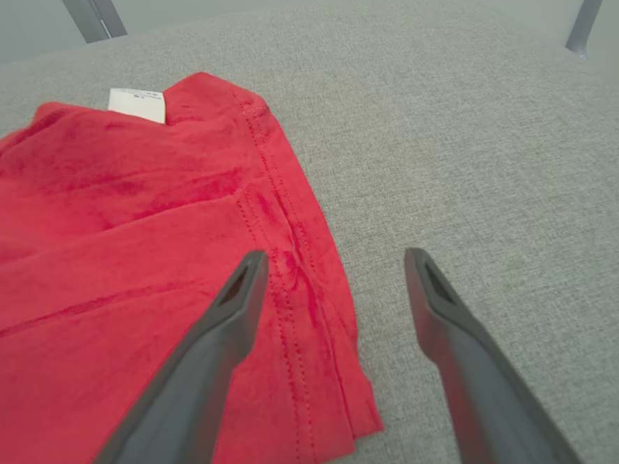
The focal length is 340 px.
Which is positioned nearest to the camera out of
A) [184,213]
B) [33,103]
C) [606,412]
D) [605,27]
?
[606,412]

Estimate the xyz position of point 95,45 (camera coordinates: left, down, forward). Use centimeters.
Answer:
(19.7, -17.2, 31.5)

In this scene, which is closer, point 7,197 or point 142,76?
point 7,197

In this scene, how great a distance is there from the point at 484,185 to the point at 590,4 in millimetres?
931

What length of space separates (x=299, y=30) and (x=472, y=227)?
0.236 metres

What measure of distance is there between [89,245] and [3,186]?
7.7 cm

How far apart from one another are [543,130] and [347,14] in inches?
8.29

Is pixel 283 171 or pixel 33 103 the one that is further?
pixel 33 103

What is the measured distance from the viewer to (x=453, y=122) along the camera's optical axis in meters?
0.199

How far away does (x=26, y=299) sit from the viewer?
0.450 ft

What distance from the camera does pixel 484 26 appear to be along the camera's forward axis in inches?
11.22

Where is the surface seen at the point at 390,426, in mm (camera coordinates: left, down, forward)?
(-28, 66, 115)

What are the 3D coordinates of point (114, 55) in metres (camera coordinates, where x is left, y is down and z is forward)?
(0.166, -0.151, 0.292)

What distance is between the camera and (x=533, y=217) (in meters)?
0.156

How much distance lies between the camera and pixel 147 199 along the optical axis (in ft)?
0.546

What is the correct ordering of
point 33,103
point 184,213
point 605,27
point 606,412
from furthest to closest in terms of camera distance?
point 605,27, point 33,103, point 184,213, point 606,412

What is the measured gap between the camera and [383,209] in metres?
0.163

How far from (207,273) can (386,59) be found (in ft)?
0.665

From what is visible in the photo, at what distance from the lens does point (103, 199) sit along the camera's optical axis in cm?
16.9

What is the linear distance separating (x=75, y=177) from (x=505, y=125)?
235 millimetres

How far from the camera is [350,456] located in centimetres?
11.1

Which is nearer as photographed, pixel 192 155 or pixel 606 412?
pixel 606 412

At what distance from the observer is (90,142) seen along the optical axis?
0.545ft
